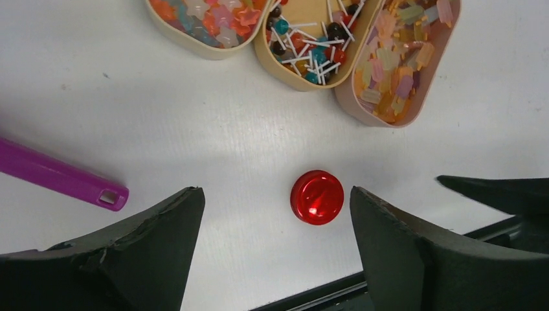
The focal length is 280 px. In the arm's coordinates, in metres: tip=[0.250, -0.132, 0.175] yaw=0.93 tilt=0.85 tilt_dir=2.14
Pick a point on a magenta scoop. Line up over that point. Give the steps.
Magenta scoop: pixel (29, 165)
Going straight down, the gripper lands at: (221, 162)
Offset right in the image ≈ -0.153 m
Offset up in the image ≈ 0.007 m
Image right, in the arm's axes = (cos(yaw), sin(yaw)) = (cos(0.93), sin(0.93)) = (0.598, 0.802)
Image up, in the arm's axes = (-sin(yaw), cos(yaw)) = (-0.802, 0.598)
Move = offset right × image right + offset up × image up = -0.153 × (0.598, 0.802) + 0.007 × (-0.802, 0.598) = (-0.097, -0.119) m
New position = tip + move = (0.250, -0.132) + (-0.097, -0.119) = (0.153, -0.251) m
Length of the move = √((-0.097)² + (-0.119)²) = 0.154 m
Lined up before moving (within 0.02 m)? 0.154 ≥ 0.02, so no
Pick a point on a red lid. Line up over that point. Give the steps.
Red lid: pixel (317, 190)
Going straight down, the gripper lands at: (221, 162)
Offset right in the image ≈ 0.105 m
Offset up in the image ≈ -0.034 m
Image right, in the arm's axes = (cos(yaw), sin(yaw)) = (cos(0.93), sin(0.93)) = (0.598, 0.802)
Image up, in the arm's axes = (-sin(yaw), cos(yaw)) = (-0.802, 0.598)
Move = offset right × image right + offset up × image up = 0.105 × (0.598, 0.802) + (-0.034) × (-0.802, 0.598) = (0.090, 0.064) m
New position = tip + move = (0.250, -0.132) + (0.090, 0.064) = (0.340, -0.068) m
Length of the move = √(0.090² + 0.064²) = 0.110 m
Lined up before moving (within 0.02 m)? 0.110 ≥ 0.02, so no
